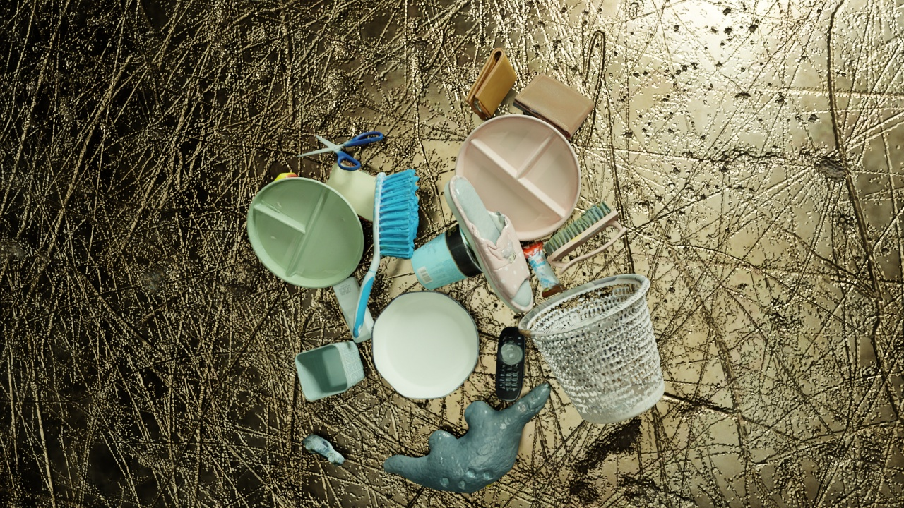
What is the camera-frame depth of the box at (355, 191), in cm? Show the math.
Opposite edges: (326, 182), (374, 199)
Real span across the view: about 9.5 cm
Span in the image = sqrt((374 - 326)^2 + (199 - 182)^2) = 51 px
Focal length: about 650 px
Distance from the camera = focal length * real span / span in the image = 650 * 9.5 / 51 = 121.1 cm
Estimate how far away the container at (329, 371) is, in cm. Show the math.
Opposite edges: (298, 378), (361, 360)
Real span across the view: about 12.3 cm
Span in the image = sqrt((361 - 298)^2 + (378 - 360)^2) = 66 px
Distance from the camera = focal length * real span / span in the image = 650 * 12.3 / 66 = 121.1 cm
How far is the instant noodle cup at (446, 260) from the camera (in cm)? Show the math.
Opposite edges: (415, 274), (470, 248)
Real span across the view: about 11.3 cm
Span in the image = sqrt((470 - 415)^2 + (274 - 248)^2) = 61 px
Distance from the camera = focal length * real span / span in the image = 650 * 11.3 / 61 = 120.4 cm
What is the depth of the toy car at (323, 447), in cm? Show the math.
Opposite edges: (304, 438), (344, 460)
Real span across the view: about 8.9 cm
Span in the image = sqrt((344 - 304)^2 + (460 - 438)^2) = 46 px
Distance from the camera = focal length * real span / span in the image = 650 * 8.9 / 46 = 125.8 cm
